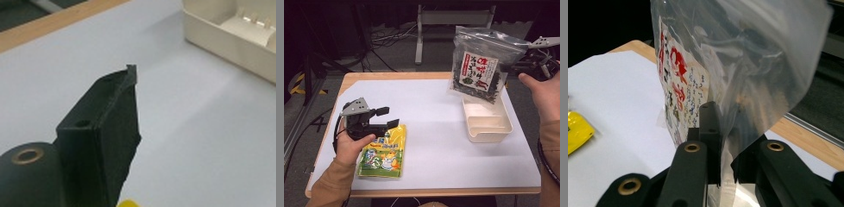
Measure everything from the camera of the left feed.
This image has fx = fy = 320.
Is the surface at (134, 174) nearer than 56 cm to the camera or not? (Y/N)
Y.
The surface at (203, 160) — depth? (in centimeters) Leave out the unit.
30.9
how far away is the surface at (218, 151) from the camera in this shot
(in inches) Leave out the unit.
12.5
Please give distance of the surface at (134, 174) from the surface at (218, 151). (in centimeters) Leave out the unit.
8.6
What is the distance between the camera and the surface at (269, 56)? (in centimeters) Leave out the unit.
36.5
